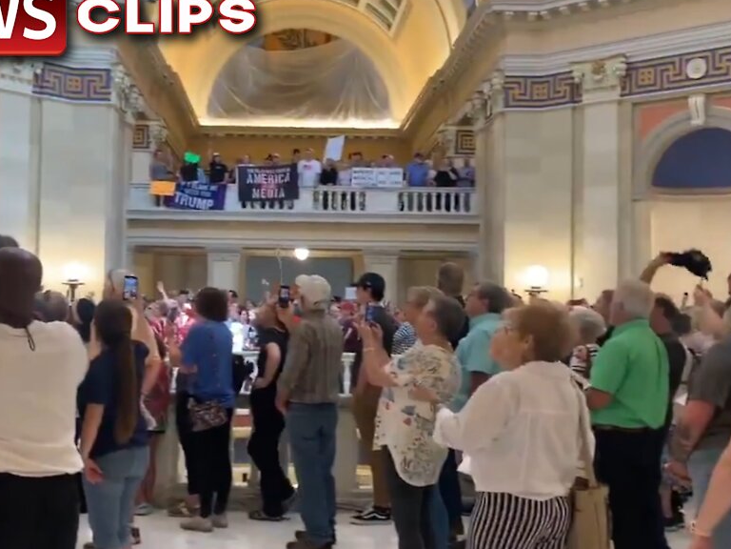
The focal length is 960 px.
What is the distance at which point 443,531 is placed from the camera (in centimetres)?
511

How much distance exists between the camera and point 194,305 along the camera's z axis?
6.71 meters

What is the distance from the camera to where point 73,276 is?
16825 mm

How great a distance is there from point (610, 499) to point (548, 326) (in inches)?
65.1

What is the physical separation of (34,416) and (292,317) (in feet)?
11.5

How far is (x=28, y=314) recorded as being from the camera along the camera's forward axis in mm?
3081

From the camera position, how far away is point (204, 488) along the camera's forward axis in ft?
21.9

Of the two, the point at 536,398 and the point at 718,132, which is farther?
the point at 718,132

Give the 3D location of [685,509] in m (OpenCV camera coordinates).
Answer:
(2.60, 1.91, 8.07)

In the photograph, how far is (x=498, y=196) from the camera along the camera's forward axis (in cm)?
1855

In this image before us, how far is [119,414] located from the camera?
4405 mm

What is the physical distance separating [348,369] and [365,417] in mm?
2797

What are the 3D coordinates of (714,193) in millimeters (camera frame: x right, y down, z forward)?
(6462, -1497, 18398)

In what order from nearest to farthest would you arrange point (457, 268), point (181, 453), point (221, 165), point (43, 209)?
1. point (457, 268)
2. point (181, 453)
3. point (43, 209)
4. point (221, 165)

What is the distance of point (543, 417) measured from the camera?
3.56 meters

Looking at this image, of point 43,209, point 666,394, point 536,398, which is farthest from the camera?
point 43,209

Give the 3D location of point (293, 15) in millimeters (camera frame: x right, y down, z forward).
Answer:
(-2198, -7892, 29262)

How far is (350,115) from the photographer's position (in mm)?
31423

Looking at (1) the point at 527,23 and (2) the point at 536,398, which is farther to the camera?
(1) the point at 527,23

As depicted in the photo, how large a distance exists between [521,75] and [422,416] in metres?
14.5

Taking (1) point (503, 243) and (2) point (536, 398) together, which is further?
(1) point (503, 243)

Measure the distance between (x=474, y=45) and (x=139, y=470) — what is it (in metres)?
16.4

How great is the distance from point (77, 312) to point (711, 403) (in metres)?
4.29
